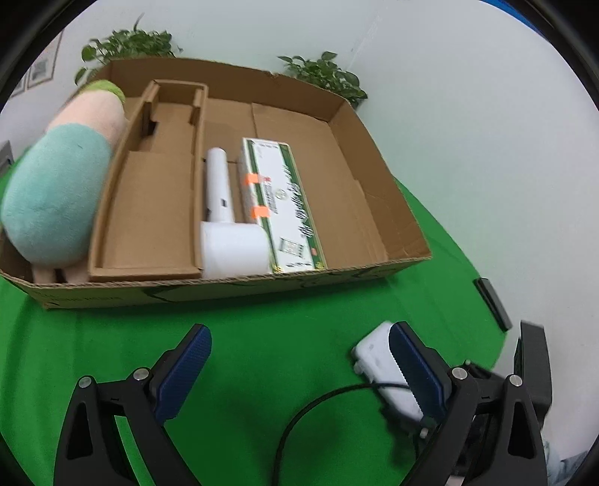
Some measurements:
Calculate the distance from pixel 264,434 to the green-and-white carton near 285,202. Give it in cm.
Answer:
21.0
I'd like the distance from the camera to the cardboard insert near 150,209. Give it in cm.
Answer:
14.3
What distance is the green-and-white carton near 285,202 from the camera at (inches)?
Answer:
8.9
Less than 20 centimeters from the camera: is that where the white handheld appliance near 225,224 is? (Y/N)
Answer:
Y
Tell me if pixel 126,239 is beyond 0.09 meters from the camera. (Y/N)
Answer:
Y
